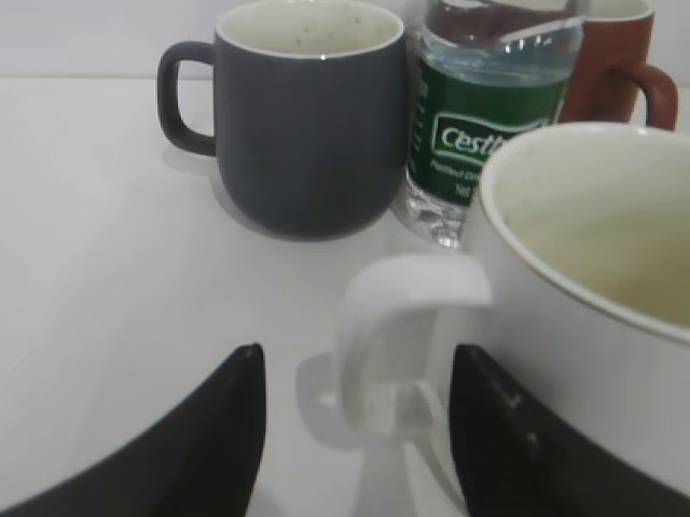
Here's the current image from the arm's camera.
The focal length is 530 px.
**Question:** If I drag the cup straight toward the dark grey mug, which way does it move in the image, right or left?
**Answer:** left

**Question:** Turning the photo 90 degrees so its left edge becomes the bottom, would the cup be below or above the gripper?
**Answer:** above

